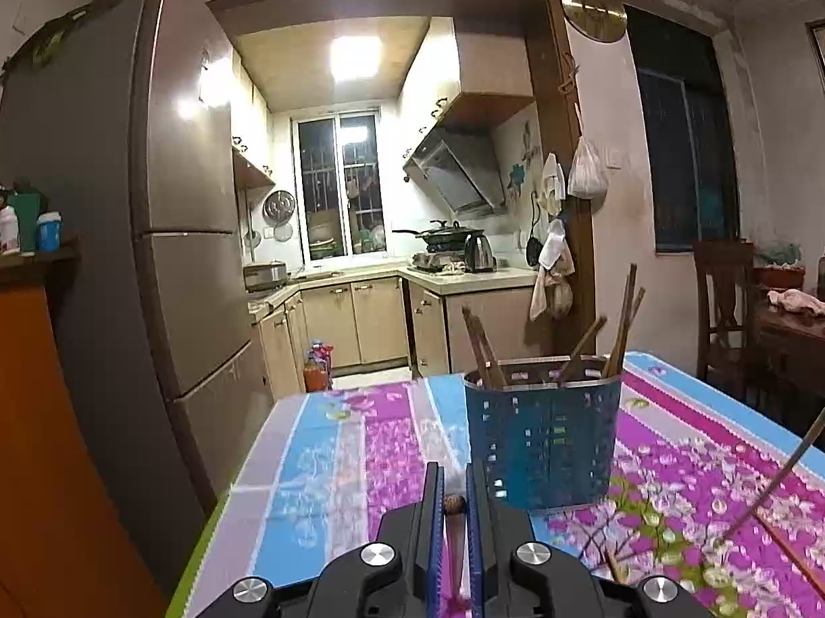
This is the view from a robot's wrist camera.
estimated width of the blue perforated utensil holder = 5.6 inches
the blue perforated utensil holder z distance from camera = 14.8 inches
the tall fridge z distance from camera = 27.9 inches
